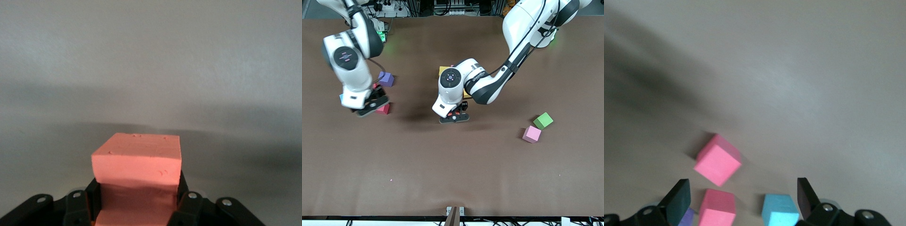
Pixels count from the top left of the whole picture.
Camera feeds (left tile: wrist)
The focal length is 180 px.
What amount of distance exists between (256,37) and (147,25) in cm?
14.3

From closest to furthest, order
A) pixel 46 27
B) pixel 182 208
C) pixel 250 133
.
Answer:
pixel 182 208 < pixel 46 27 < pixel 250 133

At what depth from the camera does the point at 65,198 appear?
116 millimetres

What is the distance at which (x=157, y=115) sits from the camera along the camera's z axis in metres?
0.254

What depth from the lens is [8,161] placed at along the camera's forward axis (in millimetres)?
265

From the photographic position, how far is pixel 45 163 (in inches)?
10.48

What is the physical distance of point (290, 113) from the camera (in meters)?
0.253

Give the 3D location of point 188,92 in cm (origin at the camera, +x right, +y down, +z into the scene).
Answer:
(4.9, -3.0, 24.8)

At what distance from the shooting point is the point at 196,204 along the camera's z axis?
0.105 metres

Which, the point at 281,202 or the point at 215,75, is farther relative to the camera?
the point at 281,202

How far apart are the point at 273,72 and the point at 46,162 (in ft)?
1.125

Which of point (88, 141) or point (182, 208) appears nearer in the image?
point (182, 208)

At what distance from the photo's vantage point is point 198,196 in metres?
0.114

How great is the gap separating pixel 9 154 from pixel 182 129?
25.3 centimetres

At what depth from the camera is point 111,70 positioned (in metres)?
0.243

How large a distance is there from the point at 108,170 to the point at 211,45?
0.665ft

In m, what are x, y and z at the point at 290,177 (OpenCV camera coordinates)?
(0.205, 0.094, 0.270)

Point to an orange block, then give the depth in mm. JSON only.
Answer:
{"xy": [137, 162], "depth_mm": 120}
